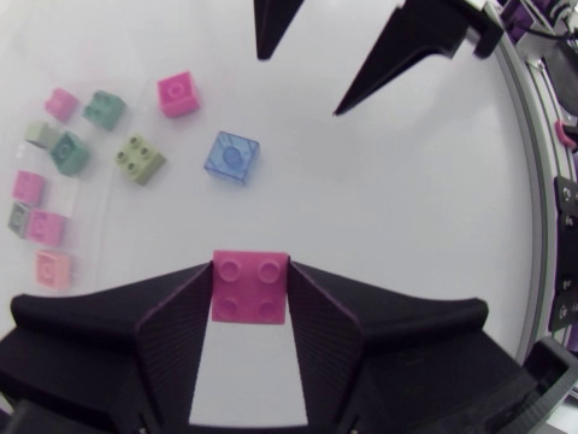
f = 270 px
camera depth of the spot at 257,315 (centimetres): 10.3
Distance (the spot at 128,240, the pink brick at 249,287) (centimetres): 15.1
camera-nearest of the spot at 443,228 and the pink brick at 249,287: pink brick at 249,287
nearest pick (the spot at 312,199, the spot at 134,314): spot at 134,314
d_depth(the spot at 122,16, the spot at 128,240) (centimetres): 3.7
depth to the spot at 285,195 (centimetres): 20.9
